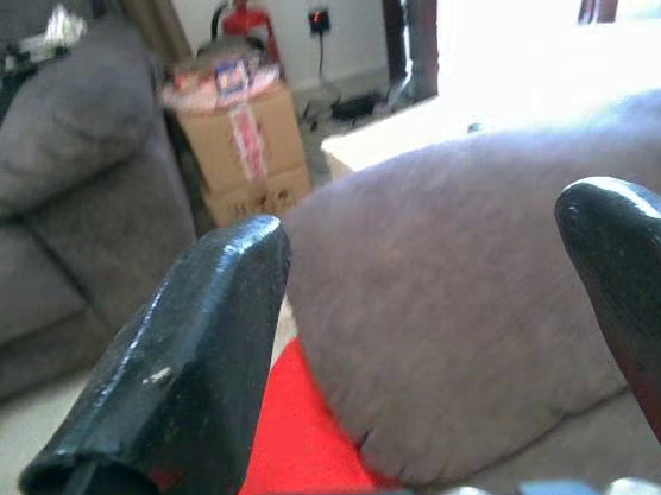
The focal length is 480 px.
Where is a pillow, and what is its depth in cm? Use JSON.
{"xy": [455, 344], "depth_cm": 33.6}
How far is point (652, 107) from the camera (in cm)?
48.2
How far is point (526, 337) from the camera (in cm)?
34.5
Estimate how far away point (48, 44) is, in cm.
94.0
